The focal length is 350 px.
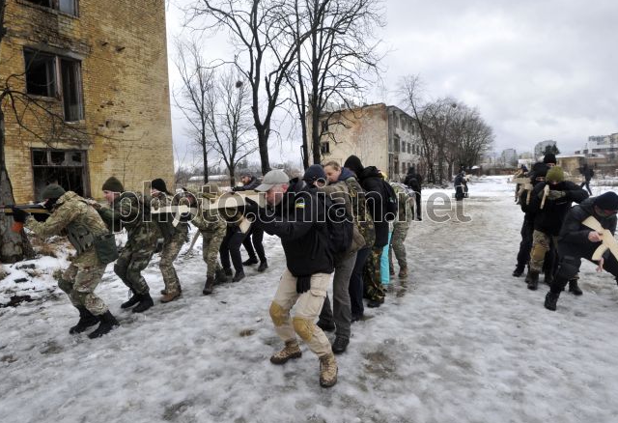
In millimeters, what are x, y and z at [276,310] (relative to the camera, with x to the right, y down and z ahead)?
(-300, 903, 3157)

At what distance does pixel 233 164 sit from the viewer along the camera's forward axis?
1190 inches

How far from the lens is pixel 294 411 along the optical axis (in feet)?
8.92

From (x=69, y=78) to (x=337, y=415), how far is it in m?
13.3

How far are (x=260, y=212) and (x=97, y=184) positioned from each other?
443 inches

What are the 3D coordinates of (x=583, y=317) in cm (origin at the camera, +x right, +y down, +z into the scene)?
(339, 131, 447)

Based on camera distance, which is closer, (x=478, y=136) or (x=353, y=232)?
(x=353, y=232)

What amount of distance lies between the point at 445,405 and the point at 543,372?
1136 millimetres

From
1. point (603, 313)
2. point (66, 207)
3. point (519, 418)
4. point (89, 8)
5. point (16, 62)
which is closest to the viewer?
point (519, 418)

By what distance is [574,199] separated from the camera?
202 inches

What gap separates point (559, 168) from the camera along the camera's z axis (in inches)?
206

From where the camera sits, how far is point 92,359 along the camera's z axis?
11.4 ft

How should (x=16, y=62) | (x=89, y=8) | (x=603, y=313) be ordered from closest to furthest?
(x=603, y=313)
(x=16, y=62)
(x=89, y=8)

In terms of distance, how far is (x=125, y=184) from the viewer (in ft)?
40.5

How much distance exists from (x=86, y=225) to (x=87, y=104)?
9659mm

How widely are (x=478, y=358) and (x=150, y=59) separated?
1473 centimetres

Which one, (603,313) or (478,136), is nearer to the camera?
(603,313)

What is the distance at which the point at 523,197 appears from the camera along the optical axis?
19.4 feet

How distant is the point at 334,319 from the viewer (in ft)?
12.2

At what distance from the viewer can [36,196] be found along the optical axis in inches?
405

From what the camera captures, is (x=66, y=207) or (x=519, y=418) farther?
(x=66, y=207)

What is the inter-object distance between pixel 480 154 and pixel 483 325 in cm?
7523

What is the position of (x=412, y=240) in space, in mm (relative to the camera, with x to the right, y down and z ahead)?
(2851, 808, 9711)
